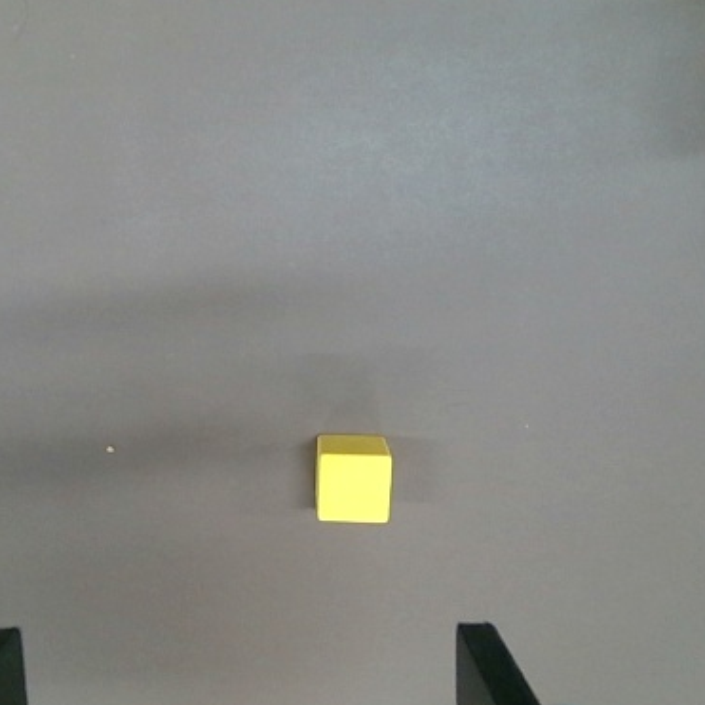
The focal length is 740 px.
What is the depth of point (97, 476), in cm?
56.0
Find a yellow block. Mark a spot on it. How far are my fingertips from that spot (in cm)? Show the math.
Where the fingertips would meet: pixel (241, 639), depth ~ 16.4 cm
Yellow block: pixel (354, 462), depth ~ 51.0 cm
Ahead = object depth - fingertip depth = 51.0 - 16.4 = 34.6 cm
Right of the fingertips ~ 5.5 cm
Down from the fingertips ~ 0.3 cm
Straight-line distance = sqrt(ahead**2 + right**2 + down**2) = sqrt(34.6**2 + 5.5**2 + 0.3**2) = 35.0 cm
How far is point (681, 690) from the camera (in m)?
0.589
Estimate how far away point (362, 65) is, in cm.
49.5
